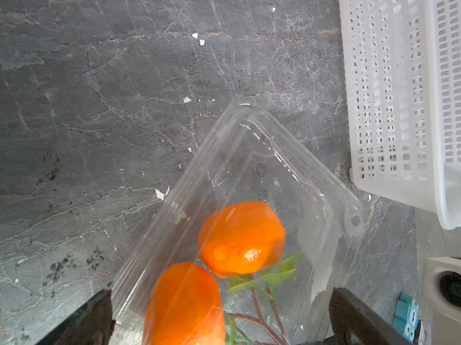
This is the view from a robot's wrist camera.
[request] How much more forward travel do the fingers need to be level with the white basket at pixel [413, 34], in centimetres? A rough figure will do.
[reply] It's 19 centimetres.
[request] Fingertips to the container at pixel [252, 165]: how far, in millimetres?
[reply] 143 millimetres away.
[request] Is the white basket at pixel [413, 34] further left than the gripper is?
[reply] no
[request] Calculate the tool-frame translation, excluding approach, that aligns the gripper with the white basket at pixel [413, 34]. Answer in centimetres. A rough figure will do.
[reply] It's 18 centimetres right and 11 centimetres up.
